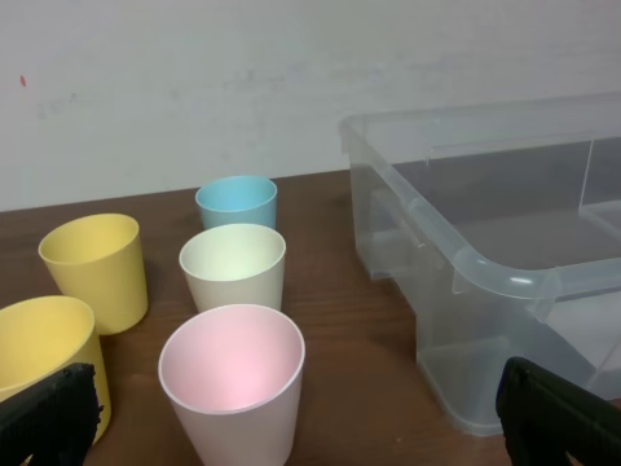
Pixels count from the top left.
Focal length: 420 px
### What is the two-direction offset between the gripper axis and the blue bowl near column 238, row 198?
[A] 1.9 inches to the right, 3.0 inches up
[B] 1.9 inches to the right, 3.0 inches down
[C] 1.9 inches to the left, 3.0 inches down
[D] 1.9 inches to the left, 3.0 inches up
[C] 1.9 inches to the left, 3.0 inches down

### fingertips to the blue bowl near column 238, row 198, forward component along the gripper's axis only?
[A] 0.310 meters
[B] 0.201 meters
[A] 0.310 meters

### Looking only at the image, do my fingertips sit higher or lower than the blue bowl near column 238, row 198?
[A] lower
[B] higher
[A] lower

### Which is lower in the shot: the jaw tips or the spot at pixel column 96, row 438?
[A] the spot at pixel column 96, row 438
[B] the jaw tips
[A] the spot at pixel column 96, row 438

